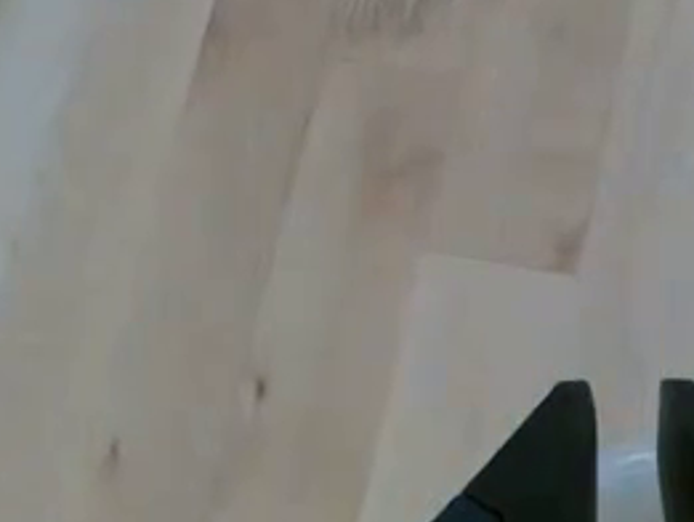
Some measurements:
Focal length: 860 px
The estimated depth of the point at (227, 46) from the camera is 0.293 m.
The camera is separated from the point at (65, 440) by 0.282 m.
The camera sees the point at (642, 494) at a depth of 0.203 m.
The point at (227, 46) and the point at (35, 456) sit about 0.139 m from each other.
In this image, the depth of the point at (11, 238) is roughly 0.308 m.
